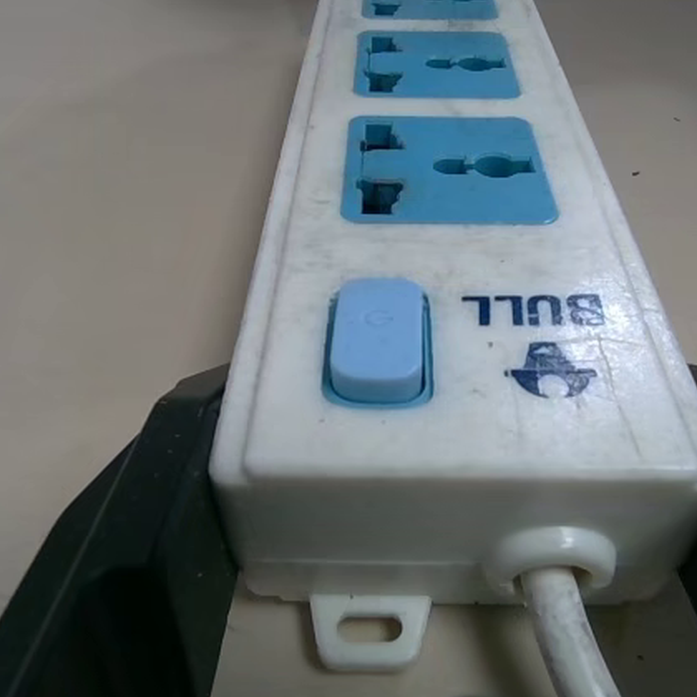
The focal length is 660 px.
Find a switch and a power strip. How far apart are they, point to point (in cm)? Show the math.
Switch: pixel (377, 322), depth ≈ 7.9 cm
Power strip: pixel (463, 410), depth ≈ 7.3 cm
Offset across the image ≈ 1.4 cm
Depth offset = 7.9 - 7.3 = 0.6 cm
Distance = sqrt(offset across the image^2 + depth offset^2) = sqrt(1.4^2 + 0.6^2) = 1.5 cm
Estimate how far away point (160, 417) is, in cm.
7.7
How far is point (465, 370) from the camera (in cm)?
7.6
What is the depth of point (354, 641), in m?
0.09
